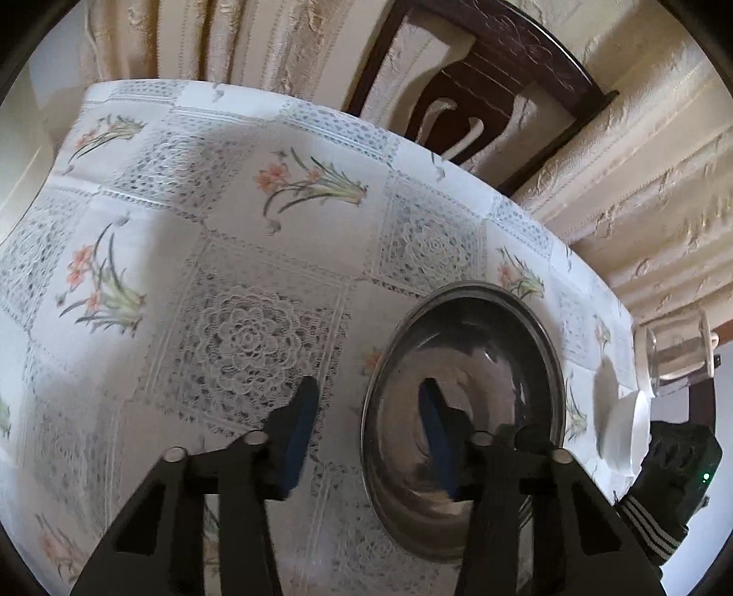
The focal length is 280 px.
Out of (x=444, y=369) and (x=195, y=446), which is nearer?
(x=195, y=446)

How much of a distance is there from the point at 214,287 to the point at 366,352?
0.093 metres

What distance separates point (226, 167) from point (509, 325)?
20.9 cm

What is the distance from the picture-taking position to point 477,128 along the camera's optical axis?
400mm

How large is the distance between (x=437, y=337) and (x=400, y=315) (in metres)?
0.028

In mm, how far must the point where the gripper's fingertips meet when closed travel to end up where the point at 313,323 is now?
46

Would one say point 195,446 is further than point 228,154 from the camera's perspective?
No

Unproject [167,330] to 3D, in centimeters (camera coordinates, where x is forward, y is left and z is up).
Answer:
(12.0, 10.4, -1.0)

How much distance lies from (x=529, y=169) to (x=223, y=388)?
57.4cm

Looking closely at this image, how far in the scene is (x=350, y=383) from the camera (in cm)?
15.0

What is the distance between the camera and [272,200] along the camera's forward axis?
16.4cm

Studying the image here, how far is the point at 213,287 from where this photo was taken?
136 mm

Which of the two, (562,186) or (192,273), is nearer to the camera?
(192,273)

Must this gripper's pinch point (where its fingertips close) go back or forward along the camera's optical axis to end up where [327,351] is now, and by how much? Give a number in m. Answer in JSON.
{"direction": "forward", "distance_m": 0.020}

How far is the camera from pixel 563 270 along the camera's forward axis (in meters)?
0.271

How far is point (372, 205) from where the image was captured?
0.192 meters

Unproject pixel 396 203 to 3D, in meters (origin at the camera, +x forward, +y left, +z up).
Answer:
(0.200, -0.022, 0.080)

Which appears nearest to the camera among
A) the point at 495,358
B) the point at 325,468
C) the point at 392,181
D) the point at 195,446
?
the point at 195,446

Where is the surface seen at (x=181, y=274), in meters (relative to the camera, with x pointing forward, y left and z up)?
(0.130, 0.102, 0.020)

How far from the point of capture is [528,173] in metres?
0.423

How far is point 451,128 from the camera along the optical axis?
41.9 cm

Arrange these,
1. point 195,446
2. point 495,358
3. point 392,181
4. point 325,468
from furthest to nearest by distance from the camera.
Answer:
point 392,181, point 495,358, point 325,468, point 195,446

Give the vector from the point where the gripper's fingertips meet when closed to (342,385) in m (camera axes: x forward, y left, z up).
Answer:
(0.018, 0.013, -0.006)

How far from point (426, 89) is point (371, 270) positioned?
41.2 centimetres

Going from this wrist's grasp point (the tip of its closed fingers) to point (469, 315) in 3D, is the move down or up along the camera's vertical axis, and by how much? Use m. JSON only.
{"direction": "up", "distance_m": 0.032}

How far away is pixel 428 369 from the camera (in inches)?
6.34

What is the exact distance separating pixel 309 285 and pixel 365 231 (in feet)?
0.184
